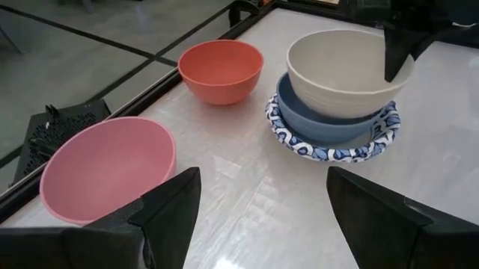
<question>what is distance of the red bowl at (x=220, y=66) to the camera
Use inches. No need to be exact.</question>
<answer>19 in from the camera.</answer>
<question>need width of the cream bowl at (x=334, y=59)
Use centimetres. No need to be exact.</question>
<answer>Close to 15 cm.</answer>
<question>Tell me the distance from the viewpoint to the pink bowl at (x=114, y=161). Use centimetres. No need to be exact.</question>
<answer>The depth is 34 cm.</answer>
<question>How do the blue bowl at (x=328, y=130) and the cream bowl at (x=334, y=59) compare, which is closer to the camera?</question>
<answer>It's the blue bowl.</answer>
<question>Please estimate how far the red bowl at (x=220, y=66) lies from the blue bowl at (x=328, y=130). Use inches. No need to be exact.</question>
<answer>That's roughly 11 in.</answer>
